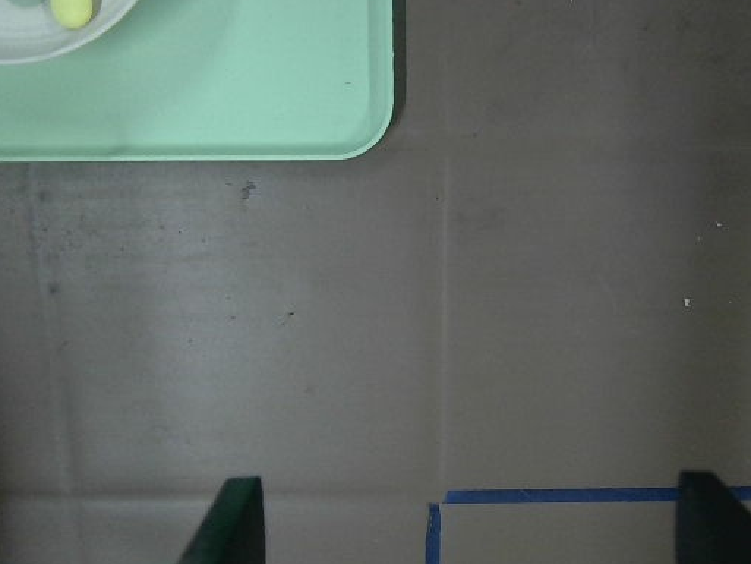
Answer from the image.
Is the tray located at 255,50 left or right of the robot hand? left
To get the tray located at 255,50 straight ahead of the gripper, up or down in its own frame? Up.
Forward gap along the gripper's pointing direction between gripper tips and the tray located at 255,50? Roughly 259 millimeters.
